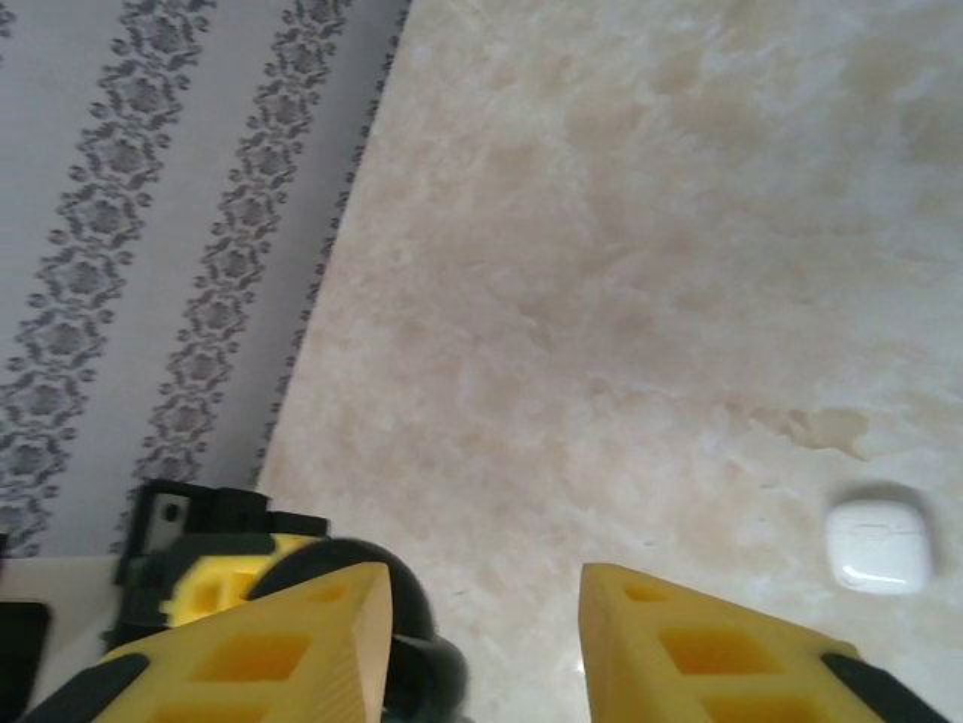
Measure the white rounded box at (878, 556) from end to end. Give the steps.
Actual size ≈ 4.5 cm
Edges: (878, 500), (878, 594)
Size in pixels = 594 − 500 = 94 px
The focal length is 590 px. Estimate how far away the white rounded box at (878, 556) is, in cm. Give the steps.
Distance = focal length × actual size ÷ size in pixels = 590 × 4.5 ÷ 94 = 28.2 cm
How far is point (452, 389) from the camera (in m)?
0.512
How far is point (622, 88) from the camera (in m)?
0.463
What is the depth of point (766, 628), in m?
0.069
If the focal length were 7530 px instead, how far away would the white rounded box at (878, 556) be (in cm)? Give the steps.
Distance = focal length × actual size ÷ size in pixels = 7530 × 4.5 ÷ 94 = 360.5 cm
